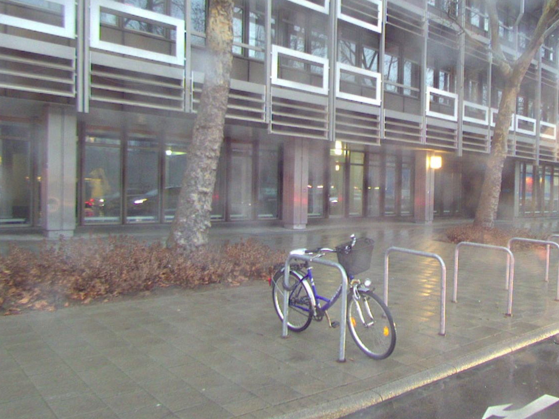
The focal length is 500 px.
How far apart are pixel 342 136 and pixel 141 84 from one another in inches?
254

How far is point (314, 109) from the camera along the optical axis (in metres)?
15.3

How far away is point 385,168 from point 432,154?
6.85 metres

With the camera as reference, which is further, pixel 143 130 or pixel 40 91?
pixel 143 130

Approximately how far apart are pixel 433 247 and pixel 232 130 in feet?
25.9

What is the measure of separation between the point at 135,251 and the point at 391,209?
22001 mm

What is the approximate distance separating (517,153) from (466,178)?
4697 millimetres

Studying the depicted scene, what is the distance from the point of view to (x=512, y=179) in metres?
25.7

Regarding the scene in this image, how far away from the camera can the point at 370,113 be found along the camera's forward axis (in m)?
17.8

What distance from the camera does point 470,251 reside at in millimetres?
12198

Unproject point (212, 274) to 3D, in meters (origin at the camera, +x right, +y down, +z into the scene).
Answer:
(-1.01, 0.96, 7.72)

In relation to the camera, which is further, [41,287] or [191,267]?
[191,267]

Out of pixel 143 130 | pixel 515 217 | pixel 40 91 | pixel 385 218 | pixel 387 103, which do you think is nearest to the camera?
pixel 40 91

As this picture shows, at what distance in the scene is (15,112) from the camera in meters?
14.4

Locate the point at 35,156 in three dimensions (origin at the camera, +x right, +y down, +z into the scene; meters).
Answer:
(-6.77, -1.43, 14.70)

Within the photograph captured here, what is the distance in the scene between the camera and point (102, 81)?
41.5 ft

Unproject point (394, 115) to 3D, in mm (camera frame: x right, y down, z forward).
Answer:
(4210, -3324, 17728)

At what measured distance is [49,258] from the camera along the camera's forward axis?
6.30 metres

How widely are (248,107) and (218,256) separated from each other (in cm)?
668

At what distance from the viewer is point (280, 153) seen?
20.0 metres

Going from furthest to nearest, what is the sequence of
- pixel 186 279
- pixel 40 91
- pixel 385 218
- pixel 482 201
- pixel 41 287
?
1. pixel 385 218
2. pixel 482 201
3. pixel 40 91
4. pixel 186 279
5. pixel 41 287

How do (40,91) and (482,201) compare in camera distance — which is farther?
(482,201)

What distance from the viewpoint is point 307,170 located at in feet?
67.7
